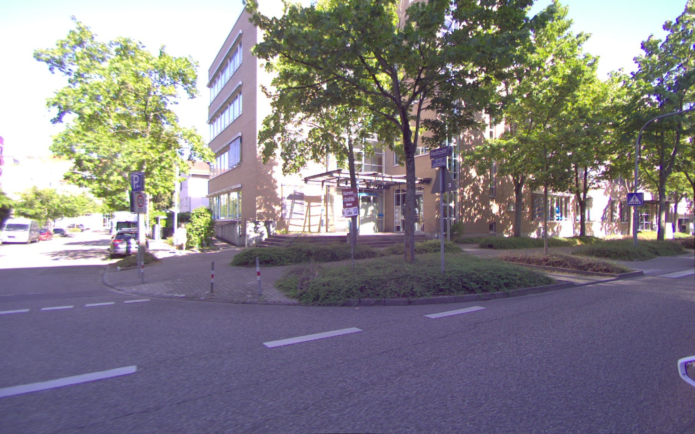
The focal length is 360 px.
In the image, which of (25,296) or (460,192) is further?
(460,192)

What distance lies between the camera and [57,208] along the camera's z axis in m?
56.6

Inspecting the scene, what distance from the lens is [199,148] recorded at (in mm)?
17315

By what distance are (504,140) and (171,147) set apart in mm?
15715

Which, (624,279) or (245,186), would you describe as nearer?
(624,279)

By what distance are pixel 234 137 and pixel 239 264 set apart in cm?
1734

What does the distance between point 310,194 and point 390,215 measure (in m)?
6.28

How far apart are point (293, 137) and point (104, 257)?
12029mm

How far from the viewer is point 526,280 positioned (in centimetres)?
878

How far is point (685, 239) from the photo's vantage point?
23063mm

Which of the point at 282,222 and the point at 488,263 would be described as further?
the point at 282,222

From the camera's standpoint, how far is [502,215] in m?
28.3

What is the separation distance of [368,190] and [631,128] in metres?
17.5

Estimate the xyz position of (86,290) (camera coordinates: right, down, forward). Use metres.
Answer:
(-6.78, 1.75, 9.16)

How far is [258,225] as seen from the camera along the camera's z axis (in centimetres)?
2084

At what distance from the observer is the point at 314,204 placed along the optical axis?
25948 mm

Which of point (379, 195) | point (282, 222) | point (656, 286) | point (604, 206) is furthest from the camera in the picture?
point (604, 206)

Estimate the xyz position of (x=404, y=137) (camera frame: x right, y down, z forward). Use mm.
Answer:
(1510, -2201, 10002)

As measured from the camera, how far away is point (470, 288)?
8.05 meters

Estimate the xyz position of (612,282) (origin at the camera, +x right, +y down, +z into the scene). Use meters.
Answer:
(6.95, 1.59, 9.45)

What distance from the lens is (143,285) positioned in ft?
31.9

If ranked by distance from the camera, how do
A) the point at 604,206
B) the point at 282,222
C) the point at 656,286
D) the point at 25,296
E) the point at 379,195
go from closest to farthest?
the point at 25,296 < the point at 656,286 < the point at 282,222 < the point at 379,195 < the point at 604,206

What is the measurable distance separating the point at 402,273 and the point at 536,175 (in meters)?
9.32
